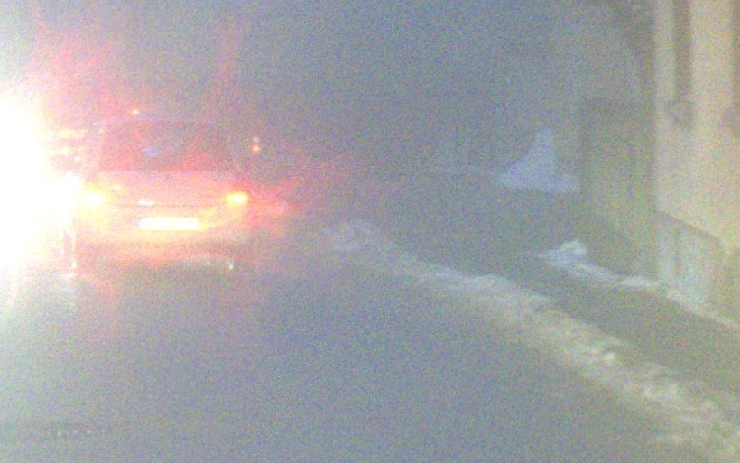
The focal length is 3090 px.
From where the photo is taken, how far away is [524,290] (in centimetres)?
2334

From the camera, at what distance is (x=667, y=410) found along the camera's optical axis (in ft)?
48.4

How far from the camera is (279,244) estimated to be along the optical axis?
26916 mm

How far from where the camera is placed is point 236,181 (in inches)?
1062

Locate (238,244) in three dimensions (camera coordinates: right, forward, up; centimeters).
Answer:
(-114, 2690, -11)

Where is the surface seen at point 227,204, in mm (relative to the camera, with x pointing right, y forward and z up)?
(-1227, 26861, 231)

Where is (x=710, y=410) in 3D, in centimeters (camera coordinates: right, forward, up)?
(160, 1447, -83)

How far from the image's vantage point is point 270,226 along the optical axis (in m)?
27.0

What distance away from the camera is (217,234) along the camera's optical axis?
26884 mm

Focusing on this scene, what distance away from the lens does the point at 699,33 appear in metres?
22.6

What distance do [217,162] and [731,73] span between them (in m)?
7.64

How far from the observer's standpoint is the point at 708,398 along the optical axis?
588 inches

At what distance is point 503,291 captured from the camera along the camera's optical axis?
24.5 m
